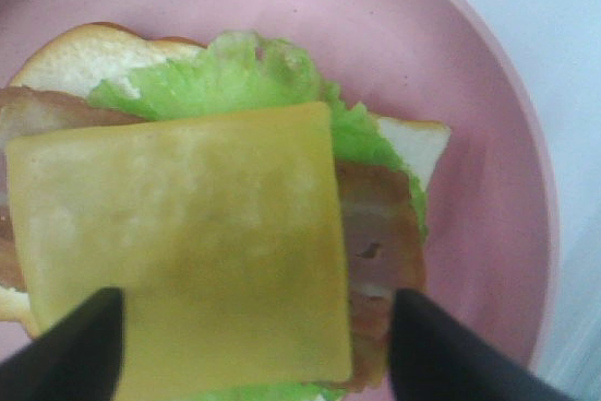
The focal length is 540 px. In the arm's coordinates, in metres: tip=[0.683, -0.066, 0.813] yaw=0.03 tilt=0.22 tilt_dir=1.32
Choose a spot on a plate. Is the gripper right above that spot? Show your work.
Plate: at (385, 27)
Where the gripper would land: (254, 307)
Gap right in the picture: about 0.046 m
Gap up in the picture: about 0.074 m
Picture right, in the arm's axes = (cos(yaw), sin(yaw)) = (cos(0.03), sin(0.03)) = (1.000, 0.030)
Picture up, in the arm's axes = (-sin(yaw), cos(yaw)) = (-0.030, 1.000)
Move = gap right * picture right + gap up * picture up = 0.046 * (1.000, 0.030) + 0.074 * (-0.030, 1.000) = (0.044, 0.075) m
Target = tip + move = (0.683, -0.066) + (0.044, 0.075) = (0.727, 0.009) m
Distance to move = sqrt(0.044^2 + 0.075^2) = 0.087 m
Lined up (within 0.02 m)? 0.087 >= 0.02, so no
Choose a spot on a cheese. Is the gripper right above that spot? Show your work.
Cheese: at (208, 215)
Where the gripper would land: (254, 307)
Gap right in the picture: about -0.011 m
Gap up in the picture: about 0.022 m
Picture right, in the arm's axes = (cos(yaw), sin(yaw)) = (cos(0.03), sin(0.03)) = (1.000, 0.030)
Picture up, in the arm's axes = (-sin(yaw), cos(yaw)) = (-0.030, 1.000)
Move = gap right * picture right + gap up * picture up = -0.011 * (1.000, 0.030) + 0.022 * (-0.030, 1.000) = (-0.012, 0.022) m
Target = tip + move = (0.683, -0.066) + (-0.012, 0.022) = (0.671, -0.044) m
Distance to move = sqrt((-0.012)^2 + 0.022^2) = 0.025 m
Lined up (within 0.02 m)? 0.025 >= 0.02, so no
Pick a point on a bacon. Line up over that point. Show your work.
Bacon: at (14, 111)
Where the gripper would land: (254, 307)
Gap right in the picture: about -0.063 m
Gap up in the picture: about 0.046 m
Picture right, in the arm's axes = (cos(yaw), sin(yaw)) = (cos(0.03), sin(0.03)) = (1.000, 0.030)
Picture up, in the arm's axes = (-sin(yaw), cos(yaw)) = (-0.030, 1.000)
Move = gap right * picture right + gap up * picture up = -0.063 * (1.000, 0.030) + 0.046 * (-0.030, 1.000) = (-0.064, 0.044) m
Target = tip + move = (0.683, -0.066) + (-0.064, 0.044) = (0.619, -0.022) m
Distance to move = sqrt((-0.064)^2 + 0.044^2) = 0.078 m
Lined up already (within 0.02 m)? 0.078 >= 0.02, so no
